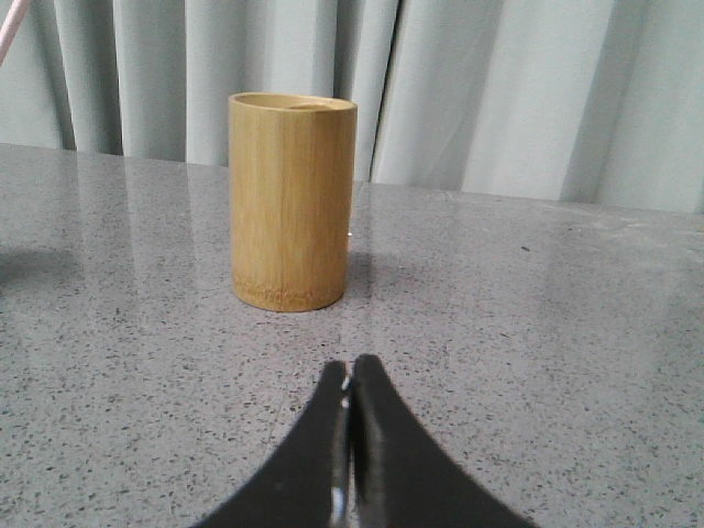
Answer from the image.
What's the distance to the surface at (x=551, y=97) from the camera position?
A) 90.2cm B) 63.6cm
B)
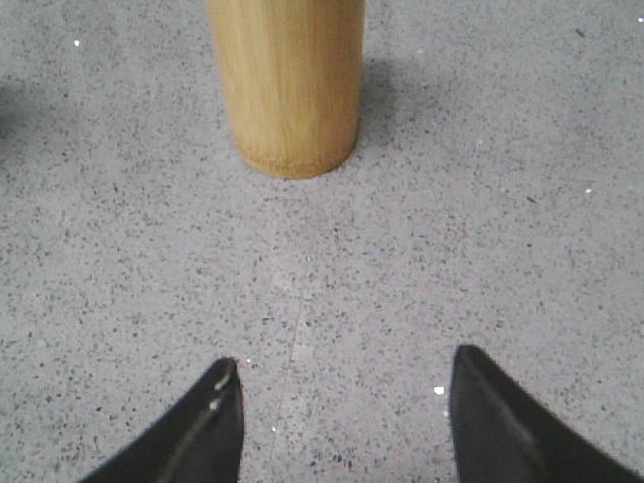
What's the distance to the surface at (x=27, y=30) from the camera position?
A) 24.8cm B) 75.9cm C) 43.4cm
C)
